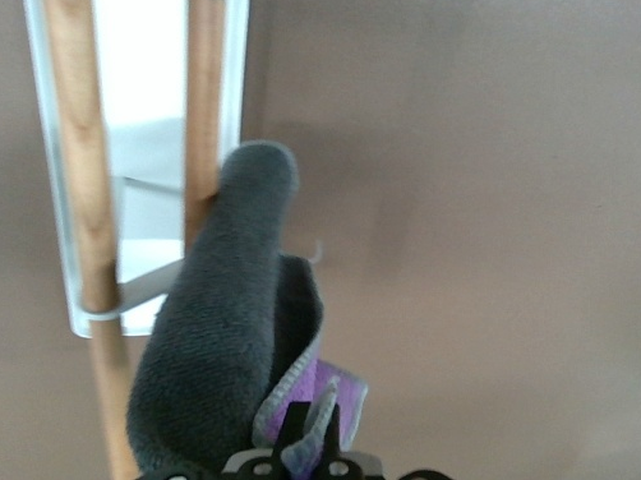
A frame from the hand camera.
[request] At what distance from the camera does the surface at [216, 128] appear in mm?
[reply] 210 mm
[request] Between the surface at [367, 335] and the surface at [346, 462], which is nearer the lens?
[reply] The surface at [346, 462]
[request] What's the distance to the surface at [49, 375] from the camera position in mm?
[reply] 375 mm
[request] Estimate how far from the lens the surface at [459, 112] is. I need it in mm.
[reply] 347 mm
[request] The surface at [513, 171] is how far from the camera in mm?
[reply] 384 mm
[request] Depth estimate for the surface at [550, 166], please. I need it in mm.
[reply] 391 mm
